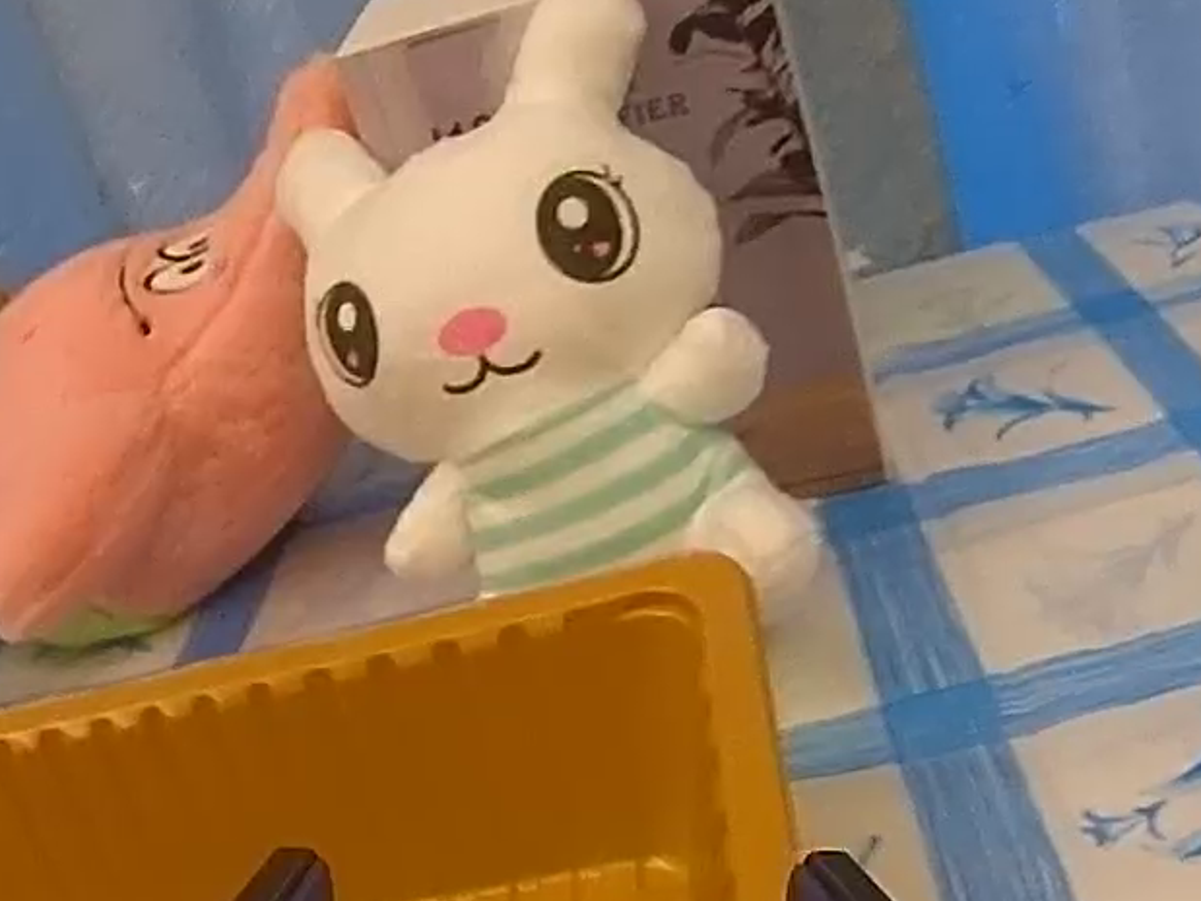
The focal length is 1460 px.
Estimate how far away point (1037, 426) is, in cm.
47.6
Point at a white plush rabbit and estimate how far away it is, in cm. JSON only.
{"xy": [515, 319], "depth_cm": 37.4}
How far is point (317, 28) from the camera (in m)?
0.708
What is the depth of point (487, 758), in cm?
33.4
